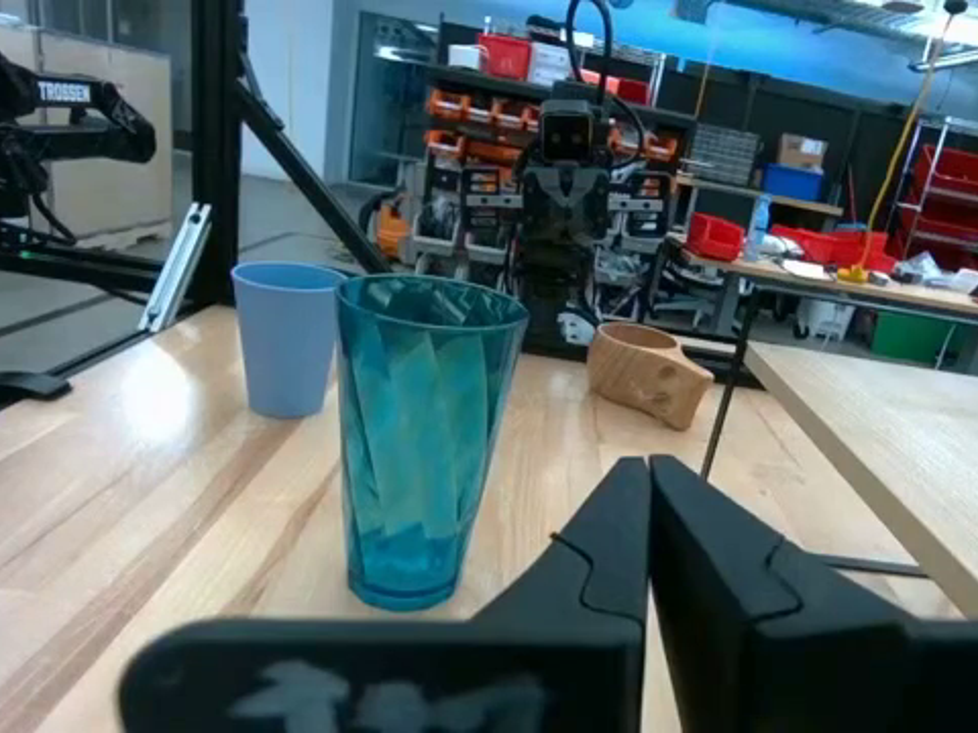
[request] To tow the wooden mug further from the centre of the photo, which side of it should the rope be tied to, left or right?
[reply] right
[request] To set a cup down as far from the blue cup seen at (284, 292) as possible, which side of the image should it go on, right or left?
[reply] right
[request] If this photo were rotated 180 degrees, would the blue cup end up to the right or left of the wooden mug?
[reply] right
